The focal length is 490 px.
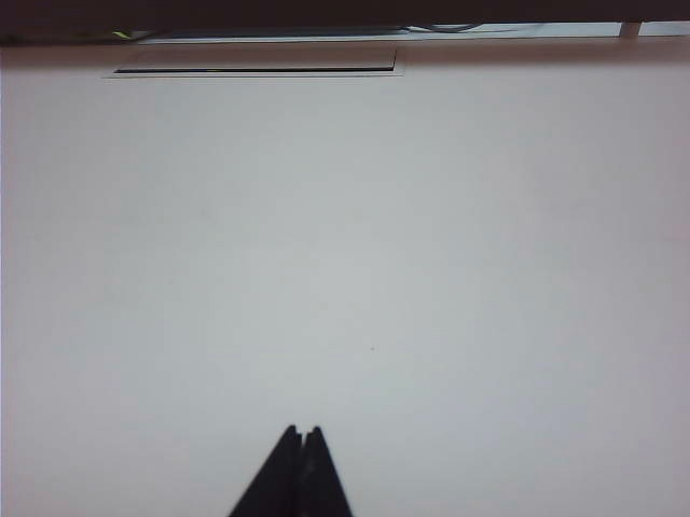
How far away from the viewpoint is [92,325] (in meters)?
0.294

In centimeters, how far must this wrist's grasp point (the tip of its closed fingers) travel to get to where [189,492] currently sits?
14.6

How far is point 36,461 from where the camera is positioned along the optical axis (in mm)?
226

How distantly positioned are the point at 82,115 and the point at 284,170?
278mm

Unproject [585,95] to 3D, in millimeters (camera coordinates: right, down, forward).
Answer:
(254, -175, 533)

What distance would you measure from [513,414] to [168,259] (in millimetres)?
241

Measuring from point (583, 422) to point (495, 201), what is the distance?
7.55 inches

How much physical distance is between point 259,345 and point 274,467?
0.639 feet

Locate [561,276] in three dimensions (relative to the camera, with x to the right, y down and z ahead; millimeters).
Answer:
(133, 12, 311)

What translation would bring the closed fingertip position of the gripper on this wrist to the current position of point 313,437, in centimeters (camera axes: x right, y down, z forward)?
(-0.9, 4.8, 13.5)

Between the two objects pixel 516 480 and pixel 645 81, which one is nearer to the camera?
pixel 516 480

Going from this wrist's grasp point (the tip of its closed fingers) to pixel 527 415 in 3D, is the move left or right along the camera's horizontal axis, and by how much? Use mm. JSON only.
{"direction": "right", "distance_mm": 93}

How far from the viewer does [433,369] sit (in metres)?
0.258

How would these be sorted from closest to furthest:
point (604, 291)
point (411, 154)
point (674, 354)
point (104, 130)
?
point (674, 354)
point (604, 291)
point (411, 154)
point (104, 130)

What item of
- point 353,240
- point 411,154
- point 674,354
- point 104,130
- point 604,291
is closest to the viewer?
point 674,354

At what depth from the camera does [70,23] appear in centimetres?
75.0

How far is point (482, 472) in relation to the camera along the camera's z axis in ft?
0.703

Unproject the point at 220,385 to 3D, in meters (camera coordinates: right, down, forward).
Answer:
(-0.068, 0.067, 0.256)

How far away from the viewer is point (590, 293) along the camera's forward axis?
0.976 feet

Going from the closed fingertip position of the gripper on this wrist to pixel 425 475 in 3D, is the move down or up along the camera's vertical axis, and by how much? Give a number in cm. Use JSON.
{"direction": "down", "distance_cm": 5.8}

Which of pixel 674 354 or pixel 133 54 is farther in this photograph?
pixel 133 54

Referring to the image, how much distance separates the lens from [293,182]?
0.415m

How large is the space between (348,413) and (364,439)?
0.054ft

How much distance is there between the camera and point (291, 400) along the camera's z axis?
0.247 m

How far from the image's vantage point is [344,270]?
323mm

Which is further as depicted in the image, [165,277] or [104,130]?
[104,130]

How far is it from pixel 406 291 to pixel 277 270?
87 millimetres
